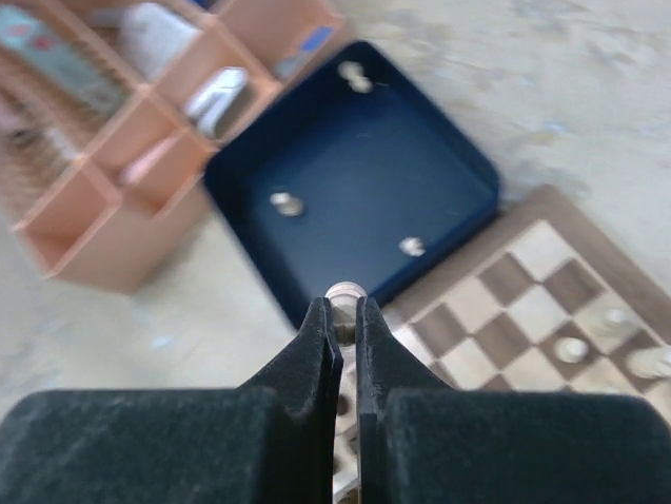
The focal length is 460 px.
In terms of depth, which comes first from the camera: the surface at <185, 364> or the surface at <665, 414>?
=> the surface at <665, 414>
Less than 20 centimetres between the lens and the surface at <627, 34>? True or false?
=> false
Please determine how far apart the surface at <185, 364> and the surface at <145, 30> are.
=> approximately 35.4 centimetres
